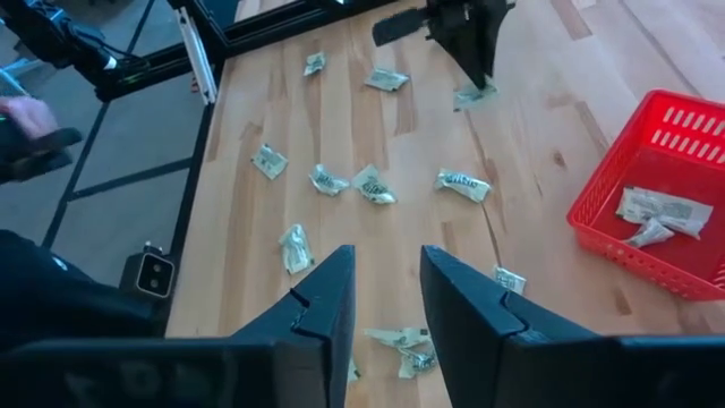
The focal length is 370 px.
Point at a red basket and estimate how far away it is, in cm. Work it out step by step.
Position in the image: (665, 154)
Opposite edges: (646, 96), (646, 278)
Size in the image = 278 − 96 = 182 px
Actual size ≈ 15.2 cm
Depth = focal length × actual size / size in the image = 370 × 15.2 / 182 = 30.9 cm
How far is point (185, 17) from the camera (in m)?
0.584
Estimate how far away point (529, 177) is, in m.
0.368
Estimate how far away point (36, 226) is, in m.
2.041
